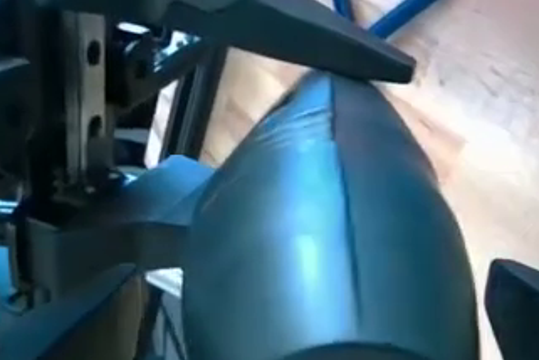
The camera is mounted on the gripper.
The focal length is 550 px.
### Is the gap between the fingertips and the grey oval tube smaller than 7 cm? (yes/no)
yes

